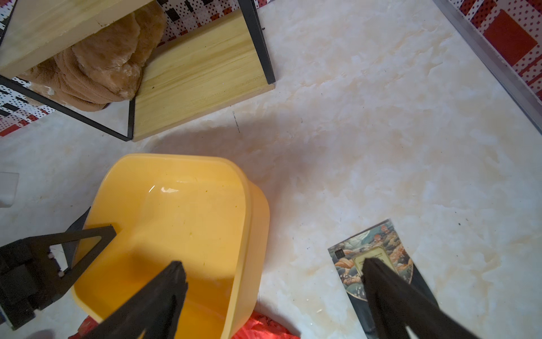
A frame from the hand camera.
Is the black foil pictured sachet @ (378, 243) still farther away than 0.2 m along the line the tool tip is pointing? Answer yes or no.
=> no
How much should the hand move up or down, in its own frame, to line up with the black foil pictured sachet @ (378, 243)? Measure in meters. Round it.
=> down 0.09 m
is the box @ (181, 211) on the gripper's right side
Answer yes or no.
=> no
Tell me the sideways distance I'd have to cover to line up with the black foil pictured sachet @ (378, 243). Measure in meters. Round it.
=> right 0.12 m
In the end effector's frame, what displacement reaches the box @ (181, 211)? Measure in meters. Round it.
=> left 0.14 m; down 0.09 m; forward 0.16 m
